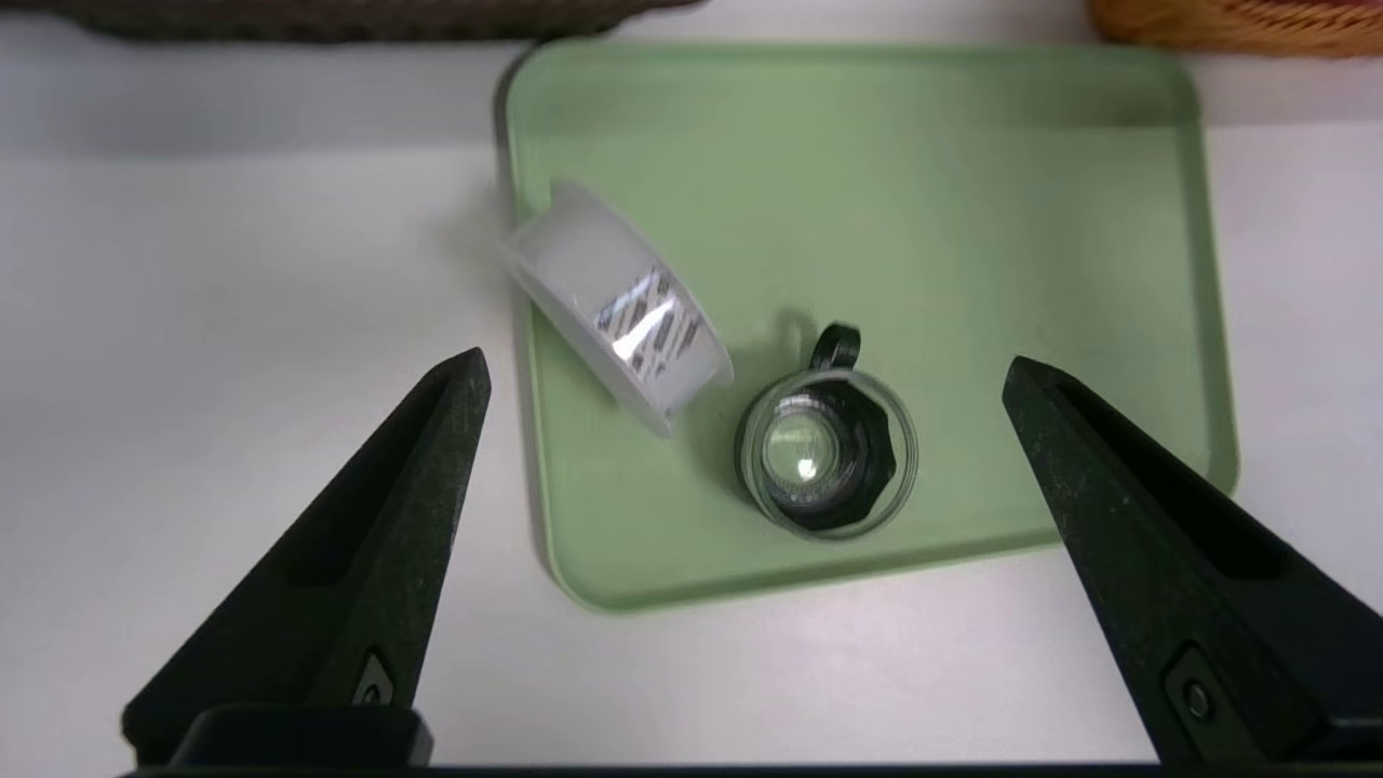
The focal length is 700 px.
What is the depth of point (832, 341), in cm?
32.9
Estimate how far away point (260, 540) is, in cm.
30.1
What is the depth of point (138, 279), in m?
0.30
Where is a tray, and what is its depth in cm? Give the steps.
Pixel: (971, 217)
Endpoints: (837, 47), (897, 570)
Apparent size = √((897 - 837)² + (570 - 47)²) = 526 px
Actual size ≈ 27.3 cm
Distance from the camera = focal length × actual size / apparent size = 700 × 27.3 / 526 = 36.3 cm
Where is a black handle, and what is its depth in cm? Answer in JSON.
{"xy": [836, 348], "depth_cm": 32.2}
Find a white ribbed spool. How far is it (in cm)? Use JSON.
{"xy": [620, 309], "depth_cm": 23.6}
